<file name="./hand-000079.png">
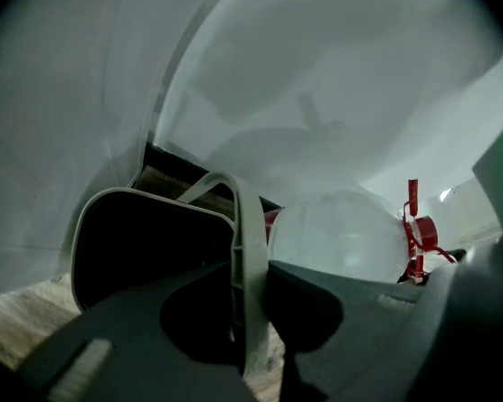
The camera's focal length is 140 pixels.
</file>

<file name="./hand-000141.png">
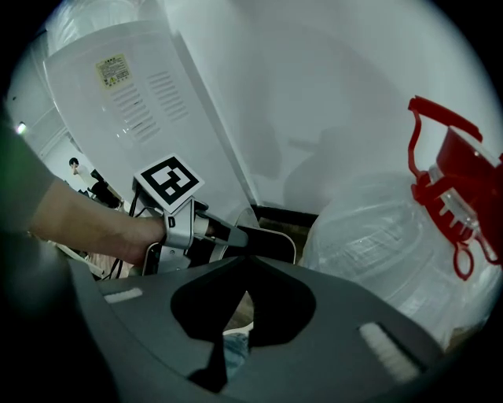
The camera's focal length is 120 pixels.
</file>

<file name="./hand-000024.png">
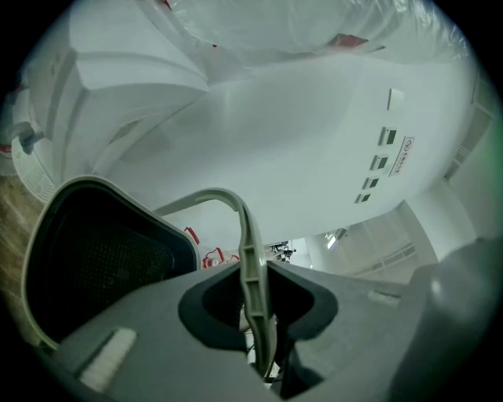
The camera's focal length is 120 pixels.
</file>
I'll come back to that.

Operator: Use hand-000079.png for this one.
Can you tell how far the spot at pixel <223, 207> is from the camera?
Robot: 493 millimeters
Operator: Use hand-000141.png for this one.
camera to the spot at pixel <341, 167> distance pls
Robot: 254 millimeters
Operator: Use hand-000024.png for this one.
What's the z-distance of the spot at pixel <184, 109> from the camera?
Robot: 243 millimeters
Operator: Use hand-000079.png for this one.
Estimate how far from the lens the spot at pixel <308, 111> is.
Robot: 198 millimeters
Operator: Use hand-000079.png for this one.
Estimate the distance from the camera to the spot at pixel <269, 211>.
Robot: 565 millimeters
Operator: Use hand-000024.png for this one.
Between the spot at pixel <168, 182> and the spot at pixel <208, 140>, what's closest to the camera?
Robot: the spot at pixel <208, 140>
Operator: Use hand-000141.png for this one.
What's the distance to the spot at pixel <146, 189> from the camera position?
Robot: 104 millimeters
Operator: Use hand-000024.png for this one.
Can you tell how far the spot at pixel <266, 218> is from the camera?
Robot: 645 millimeters
